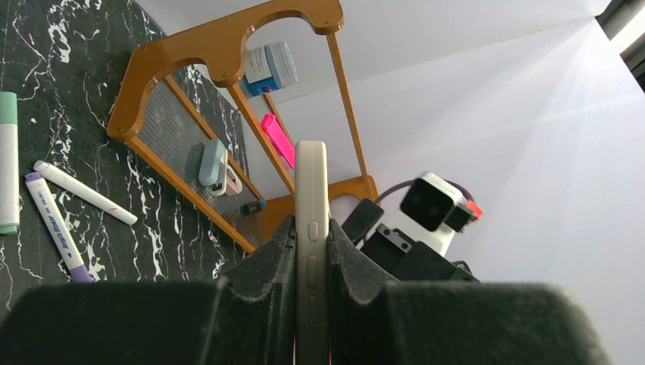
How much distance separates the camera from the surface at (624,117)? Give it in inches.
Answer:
Approximately 29.2 inches
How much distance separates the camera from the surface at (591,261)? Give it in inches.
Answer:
Approximately 26.9 inches
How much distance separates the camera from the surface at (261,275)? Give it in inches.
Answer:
Approximately 3.3 inches
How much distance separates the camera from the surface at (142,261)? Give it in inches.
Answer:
Approximately 15.7 inches
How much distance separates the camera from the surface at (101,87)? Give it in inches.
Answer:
Approximately 15.8 inches
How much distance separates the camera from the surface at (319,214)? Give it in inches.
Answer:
Approximately 4.6 inches
